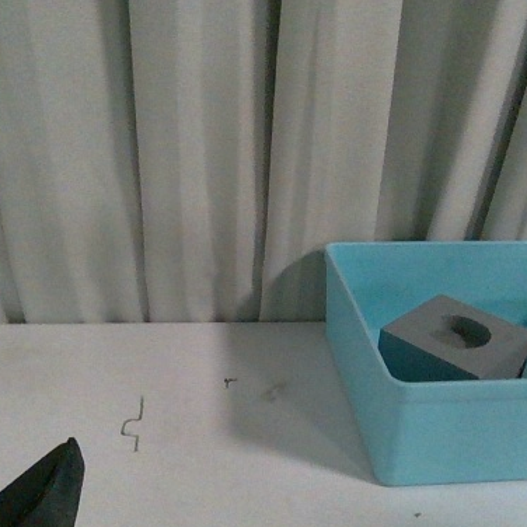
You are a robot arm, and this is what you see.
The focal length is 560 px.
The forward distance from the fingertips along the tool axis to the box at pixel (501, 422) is 22.3 centimeters.
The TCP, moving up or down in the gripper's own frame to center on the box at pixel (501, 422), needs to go 17.7 centimeters down.
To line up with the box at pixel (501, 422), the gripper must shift right.
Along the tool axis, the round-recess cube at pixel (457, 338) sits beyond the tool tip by 31.8 centimeters.
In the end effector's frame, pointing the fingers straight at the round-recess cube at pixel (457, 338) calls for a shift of 16.5 centimeters to the right and 16.6 centimeters down.
